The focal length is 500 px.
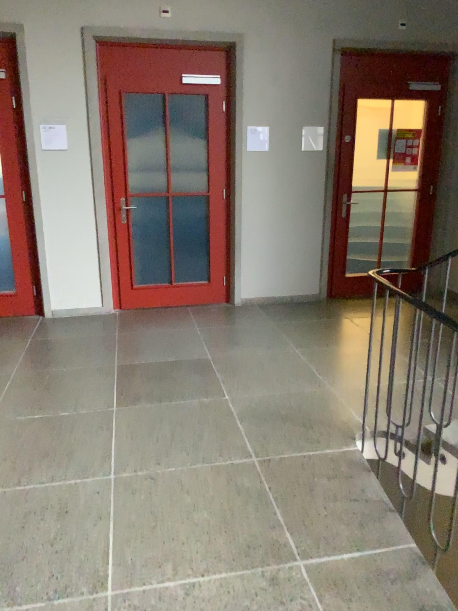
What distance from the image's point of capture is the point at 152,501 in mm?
2172

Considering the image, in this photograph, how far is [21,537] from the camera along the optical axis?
1.96 m

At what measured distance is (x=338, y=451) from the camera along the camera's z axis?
2.56m

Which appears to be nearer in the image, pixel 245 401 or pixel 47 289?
pixel 245 401

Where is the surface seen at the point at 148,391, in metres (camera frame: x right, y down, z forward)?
(-0.51, 0.59, 3.21)

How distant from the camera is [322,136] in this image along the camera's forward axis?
15.8ft

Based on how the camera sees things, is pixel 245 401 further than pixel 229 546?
Yes

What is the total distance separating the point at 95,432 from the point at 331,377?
5.25 ft

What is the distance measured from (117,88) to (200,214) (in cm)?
135

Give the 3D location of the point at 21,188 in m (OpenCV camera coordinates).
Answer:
(-1.85, -0.99, 4.50)

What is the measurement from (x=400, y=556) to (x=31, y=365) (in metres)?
2.73

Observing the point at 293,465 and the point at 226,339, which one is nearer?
the point at 293,465

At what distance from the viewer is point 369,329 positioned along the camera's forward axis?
8.57 feet

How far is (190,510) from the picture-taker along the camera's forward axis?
212 cm

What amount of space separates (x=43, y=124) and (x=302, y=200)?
8.13ft

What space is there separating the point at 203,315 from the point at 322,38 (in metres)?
2.79

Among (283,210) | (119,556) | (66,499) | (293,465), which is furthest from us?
(283,210)

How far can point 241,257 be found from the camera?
492 centimetres

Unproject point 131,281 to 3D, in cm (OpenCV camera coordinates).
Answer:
(-94, -17, 485)

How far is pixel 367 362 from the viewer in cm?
235

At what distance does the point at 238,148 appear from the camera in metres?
4.71

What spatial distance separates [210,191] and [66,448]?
294 cm

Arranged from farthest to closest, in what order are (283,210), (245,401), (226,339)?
(283,210) > (226,339) > (245,401)
